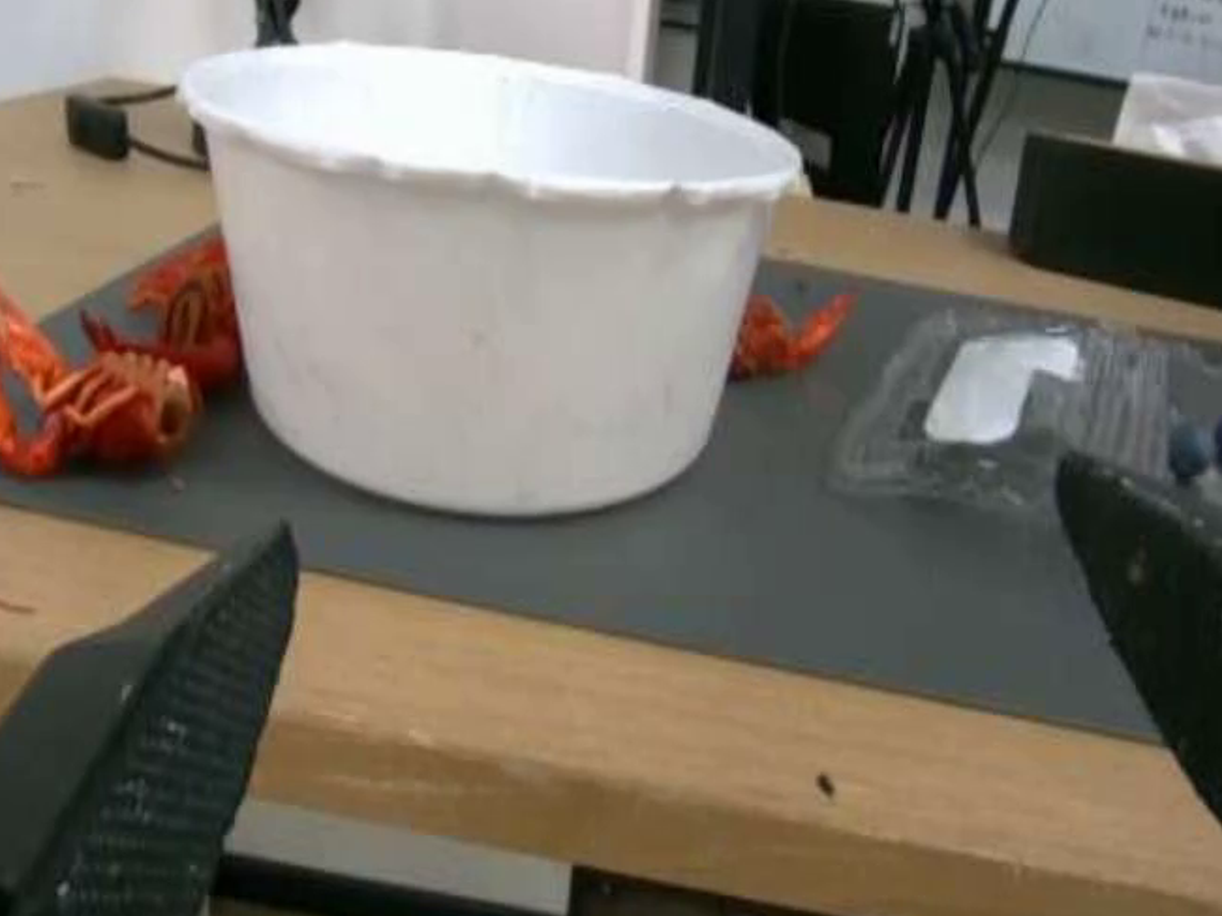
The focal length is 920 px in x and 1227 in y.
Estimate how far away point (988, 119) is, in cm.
257.5
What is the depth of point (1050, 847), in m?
0.22
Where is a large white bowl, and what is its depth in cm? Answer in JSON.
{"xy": [498, 254], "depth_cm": 26.3}
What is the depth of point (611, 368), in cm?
29.1
